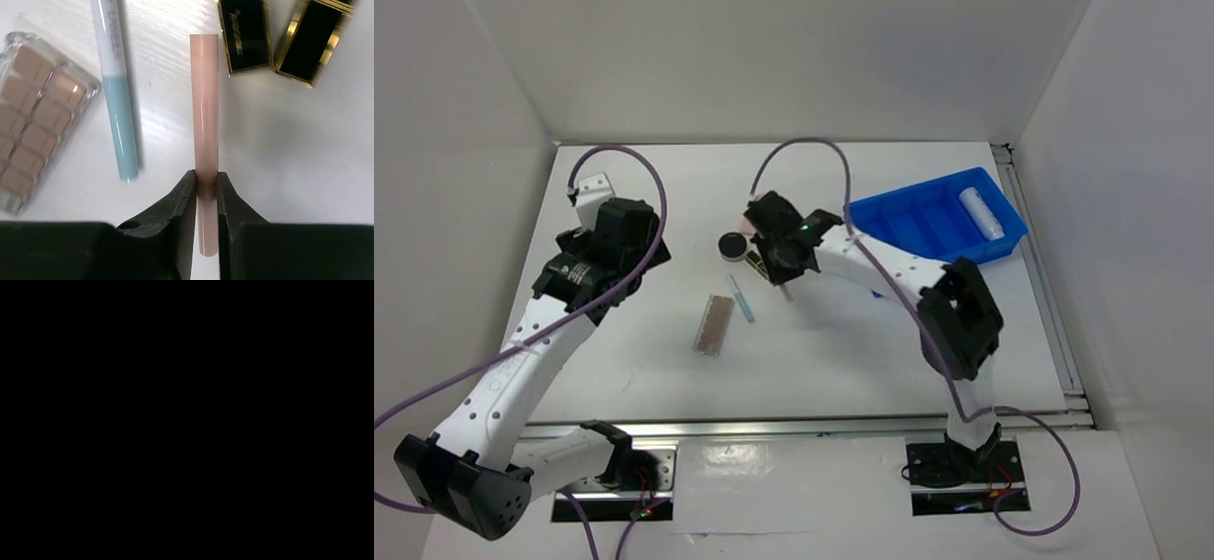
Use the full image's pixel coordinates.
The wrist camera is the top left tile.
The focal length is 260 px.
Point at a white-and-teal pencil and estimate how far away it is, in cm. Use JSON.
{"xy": [116, 86], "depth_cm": 15.4}
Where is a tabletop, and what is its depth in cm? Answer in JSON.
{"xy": [330, 153], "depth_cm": 17.4}
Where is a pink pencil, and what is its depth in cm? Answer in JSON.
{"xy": [203, 100], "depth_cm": 11.9}
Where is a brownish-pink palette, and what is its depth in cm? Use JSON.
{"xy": [33, 106], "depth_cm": 15.6}
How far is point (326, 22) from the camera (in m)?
0.122
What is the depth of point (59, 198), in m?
0.200
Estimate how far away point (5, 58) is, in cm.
14.7
